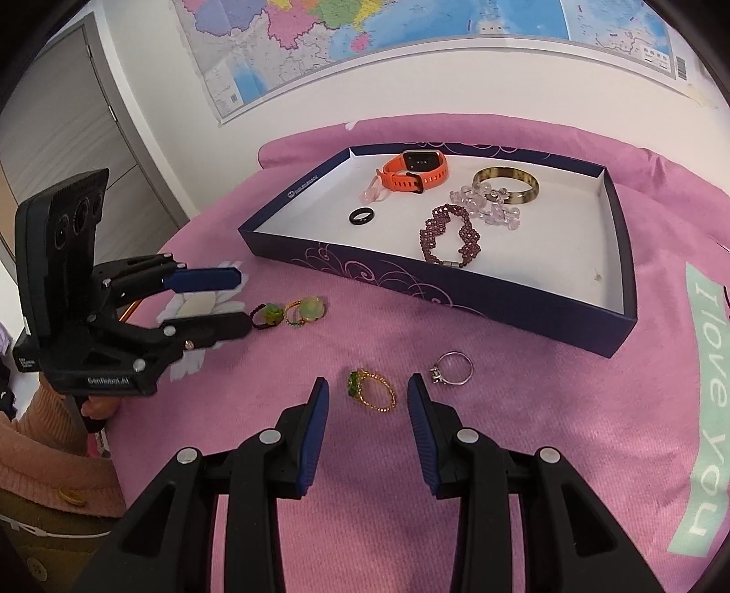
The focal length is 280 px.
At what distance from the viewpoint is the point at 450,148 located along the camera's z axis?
243 mm

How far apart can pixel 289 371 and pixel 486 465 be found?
121mm

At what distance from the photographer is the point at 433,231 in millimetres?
190

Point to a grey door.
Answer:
[69,137]

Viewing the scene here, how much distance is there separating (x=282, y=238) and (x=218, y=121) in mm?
687

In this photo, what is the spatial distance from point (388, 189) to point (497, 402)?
0.736 ft

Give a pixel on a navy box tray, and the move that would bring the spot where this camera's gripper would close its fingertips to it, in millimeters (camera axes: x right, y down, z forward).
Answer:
(456, 292), offset (45, -48, 8)

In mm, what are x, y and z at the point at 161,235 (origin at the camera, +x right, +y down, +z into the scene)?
(-1033, -403, 1083)

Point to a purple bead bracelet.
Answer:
(450, 237)

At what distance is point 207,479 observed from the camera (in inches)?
2.39

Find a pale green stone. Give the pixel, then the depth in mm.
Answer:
[308, 310], 172 mm

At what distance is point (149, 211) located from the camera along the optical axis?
985 mm

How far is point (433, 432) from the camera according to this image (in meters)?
0.081

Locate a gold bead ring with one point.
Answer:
(372, 391)

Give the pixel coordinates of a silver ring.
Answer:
[452, 368]

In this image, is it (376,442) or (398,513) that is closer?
(398,513)

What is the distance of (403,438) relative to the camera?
4.49 inches

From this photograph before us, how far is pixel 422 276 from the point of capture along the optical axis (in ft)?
0.470

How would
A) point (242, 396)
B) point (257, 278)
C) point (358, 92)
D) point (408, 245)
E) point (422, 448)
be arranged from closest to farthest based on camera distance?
point (422, 448) < point (242, 396) < point (408, 245) < point (257, 278) < point (358, 92)

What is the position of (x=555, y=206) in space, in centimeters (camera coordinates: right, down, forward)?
(15.5, -9.0, 17.9)

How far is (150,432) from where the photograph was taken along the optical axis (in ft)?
0.494

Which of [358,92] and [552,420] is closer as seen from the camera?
[552,420]

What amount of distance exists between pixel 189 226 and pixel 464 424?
50.6 cm
